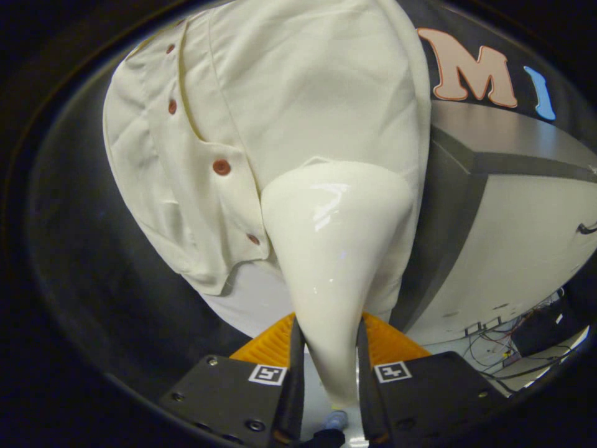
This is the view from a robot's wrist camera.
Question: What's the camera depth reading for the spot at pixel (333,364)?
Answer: 9.5 cm.

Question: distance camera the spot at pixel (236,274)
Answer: I'd estimate 23.7 cm.

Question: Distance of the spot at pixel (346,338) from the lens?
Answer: Its depth is about 9.7 cm.

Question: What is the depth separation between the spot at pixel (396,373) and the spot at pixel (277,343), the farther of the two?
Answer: It's 4.5 cm farther away.

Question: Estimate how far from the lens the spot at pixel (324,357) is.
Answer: Estimated at 9.7 cm.

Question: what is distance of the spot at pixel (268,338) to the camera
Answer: Its depth is about 9.7 cm.

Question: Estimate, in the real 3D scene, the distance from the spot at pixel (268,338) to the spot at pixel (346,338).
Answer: About 4.5 cm.

